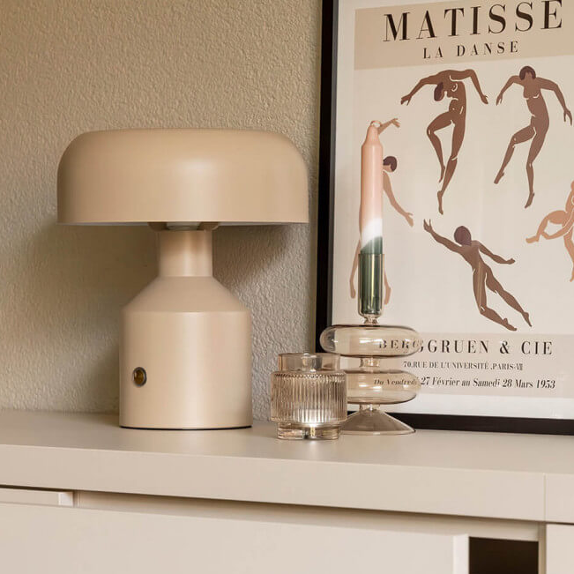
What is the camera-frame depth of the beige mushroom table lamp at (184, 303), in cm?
111.1
